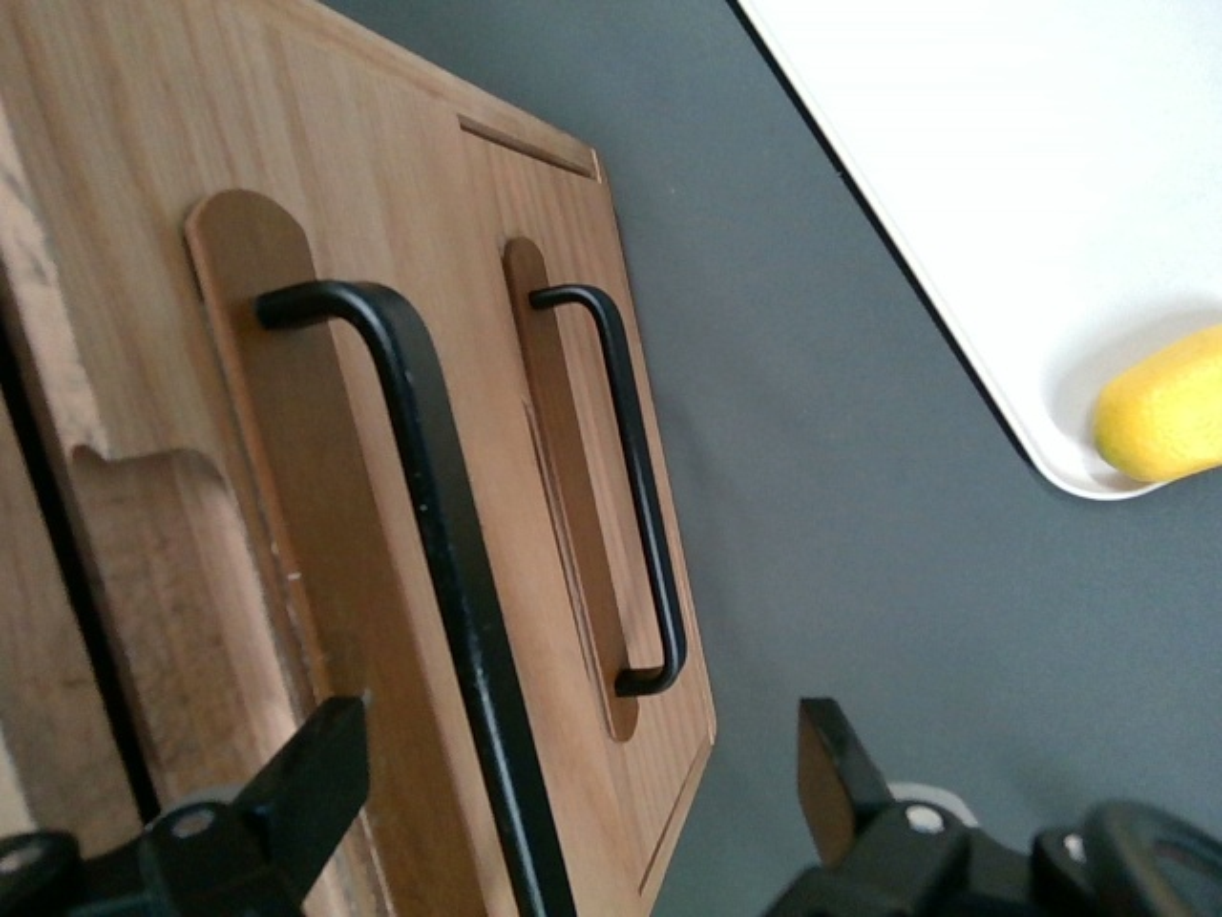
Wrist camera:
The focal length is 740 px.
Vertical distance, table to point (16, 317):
0.316m
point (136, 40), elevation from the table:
0.286m
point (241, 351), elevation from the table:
0.287m
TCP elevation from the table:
0.266m
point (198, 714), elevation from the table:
0.308m
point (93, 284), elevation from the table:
0.308m
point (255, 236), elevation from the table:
0.274m
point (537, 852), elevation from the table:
0.280m
